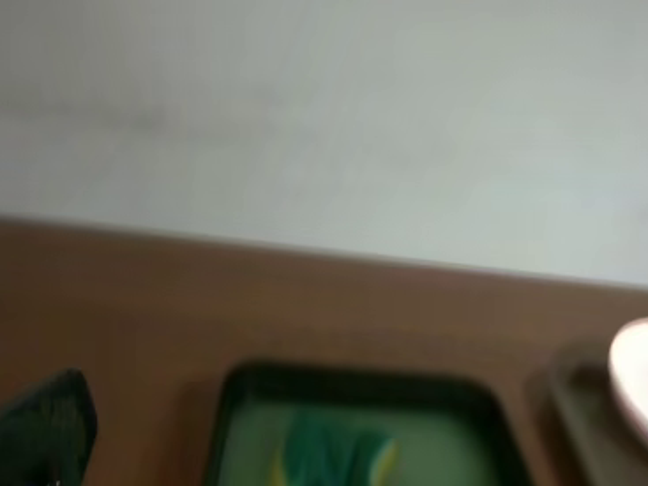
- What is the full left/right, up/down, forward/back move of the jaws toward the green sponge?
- Left 1.1 in, down 8.5 in, forward 6.2 in.
